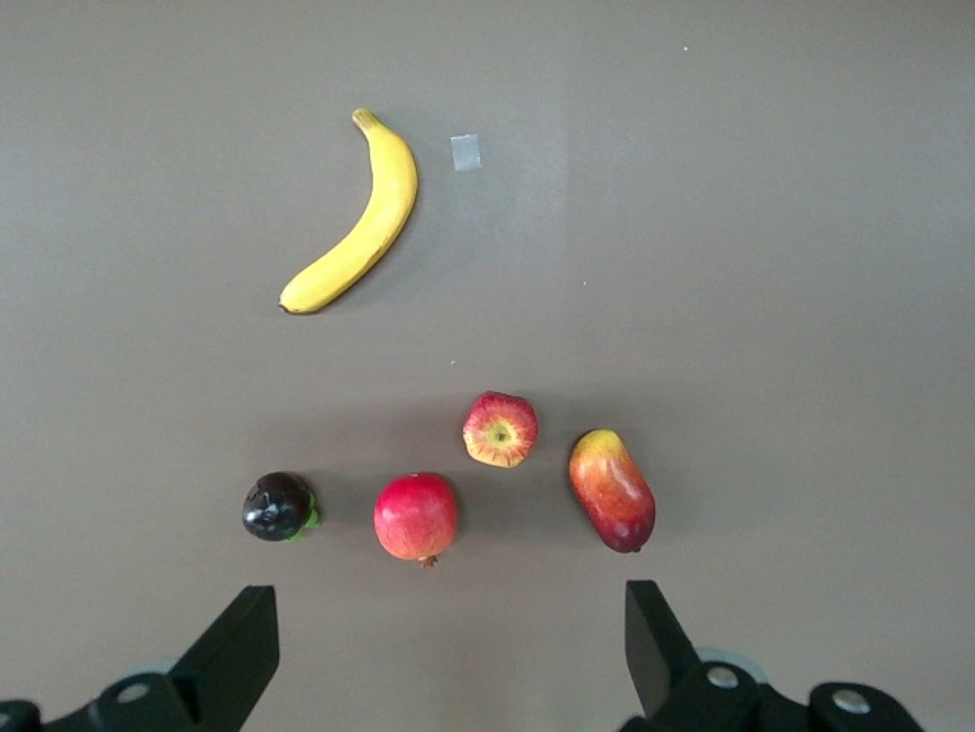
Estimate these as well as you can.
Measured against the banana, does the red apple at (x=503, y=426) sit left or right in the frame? right
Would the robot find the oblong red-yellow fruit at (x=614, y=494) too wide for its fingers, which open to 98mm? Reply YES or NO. NO.
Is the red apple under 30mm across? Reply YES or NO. NO.
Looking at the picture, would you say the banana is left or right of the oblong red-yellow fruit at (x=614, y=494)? left
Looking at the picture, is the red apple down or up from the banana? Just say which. down
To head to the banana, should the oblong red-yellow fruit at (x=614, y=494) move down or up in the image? up
